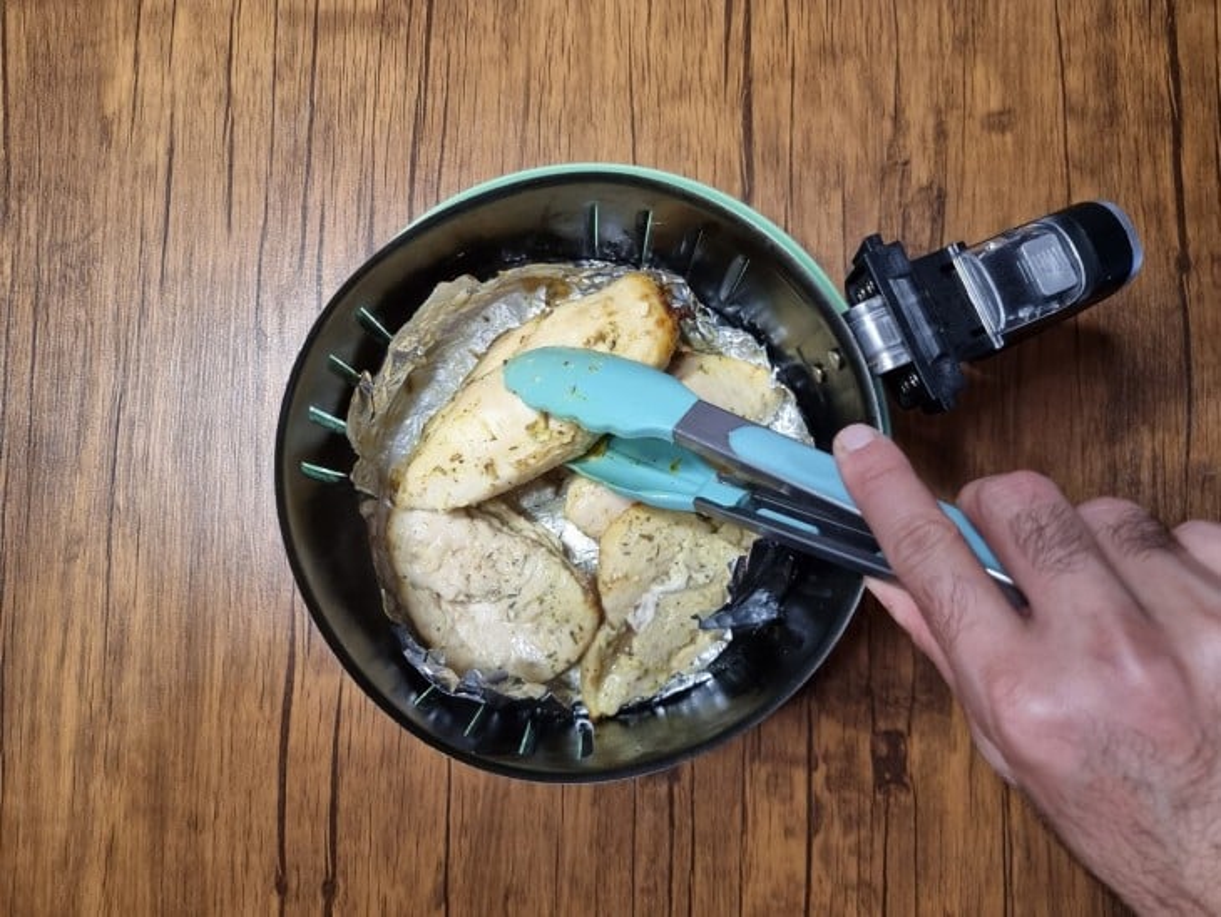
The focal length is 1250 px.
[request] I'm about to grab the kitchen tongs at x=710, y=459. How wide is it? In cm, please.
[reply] Approx. 3.4 cm.
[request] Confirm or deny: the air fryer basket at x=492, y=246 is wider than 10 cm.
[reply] Yes.
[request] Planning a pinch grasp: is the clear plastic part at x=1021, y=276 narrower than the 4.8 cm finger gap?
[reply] Yes.
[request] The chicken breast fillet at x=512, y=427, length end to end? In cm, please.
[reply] Approx. 12.2 cm.
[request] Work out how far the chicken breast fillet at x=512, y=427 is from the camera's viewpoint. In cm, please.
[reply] Approx. 44.4 cm.
